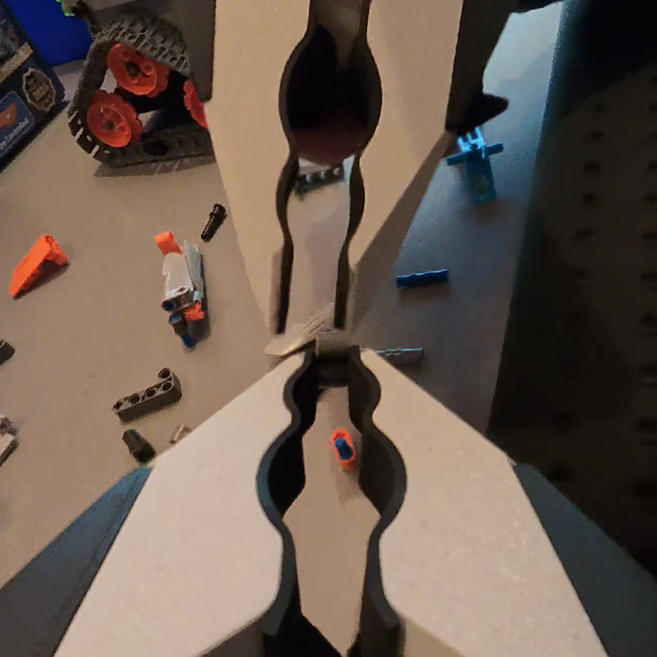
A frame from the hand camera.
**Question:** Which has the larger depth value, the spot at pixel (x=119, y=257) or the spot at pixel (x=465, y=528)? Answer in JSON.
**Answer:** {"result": "spot at pixel (x=119, y=257)"}

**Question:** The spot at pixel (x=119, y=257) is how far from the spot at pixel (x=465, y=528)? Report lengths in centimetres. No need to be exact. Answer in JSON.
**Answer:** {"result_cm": 32}

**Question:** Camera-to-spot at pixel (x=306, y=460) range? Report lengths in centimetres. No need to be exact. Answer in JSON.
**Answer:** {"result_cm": 22}

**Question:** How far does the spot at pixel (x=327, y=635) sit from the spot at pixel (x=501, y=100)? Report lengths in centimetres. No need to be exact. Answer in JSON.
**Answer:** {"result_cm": 24}

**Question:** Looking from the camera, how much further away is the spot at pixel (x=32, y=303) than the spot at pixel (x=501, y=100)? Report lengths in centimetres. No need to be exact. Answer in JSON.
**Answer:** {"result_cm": 7}

